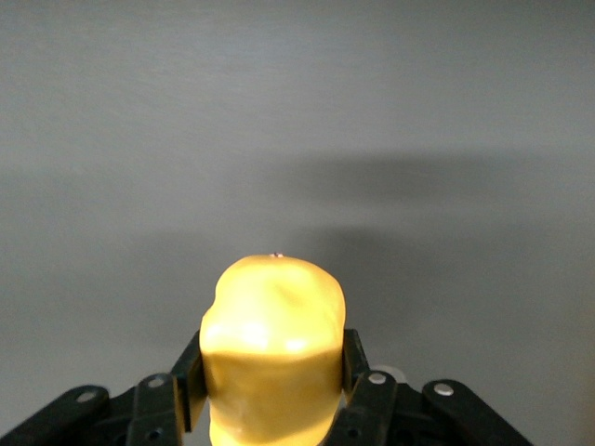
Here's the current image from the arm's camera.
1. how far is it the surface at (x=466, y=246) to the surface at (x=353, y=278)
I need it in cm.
Estimated: 8.2 centimetres.
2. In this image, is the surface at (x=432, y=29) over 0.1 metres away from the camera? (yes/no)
yes
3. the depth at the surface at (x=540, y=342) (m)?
It's 0.272 metres away.
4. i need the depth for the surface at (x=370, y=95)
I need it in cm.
22.6 centimetres, roughly.
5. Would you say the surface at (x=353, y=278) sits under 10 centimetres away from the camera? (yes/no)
no
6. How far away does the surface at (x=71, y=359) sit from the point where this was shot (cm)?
The surface at (x=71, y=359) sits about 29.3 centimetres away.
